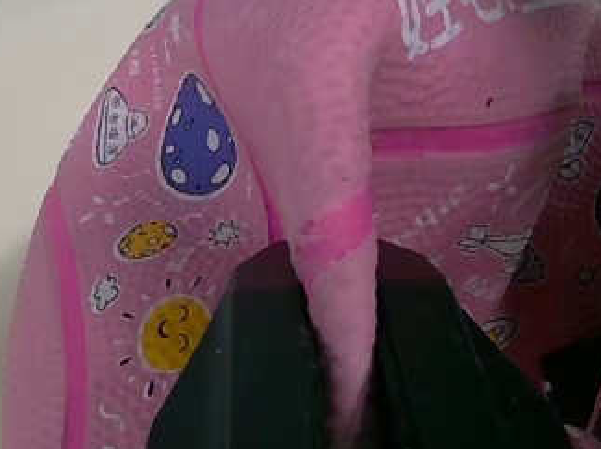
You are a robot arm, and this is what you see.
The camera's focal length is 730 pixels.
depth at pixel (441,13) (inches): 4.1
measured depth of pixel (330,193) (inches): 2.9
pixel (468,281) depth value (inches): 5.1
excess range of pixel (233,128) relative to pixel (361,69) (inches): 1.0
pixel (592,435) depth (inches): 4.8
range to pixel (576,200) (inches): 5.5
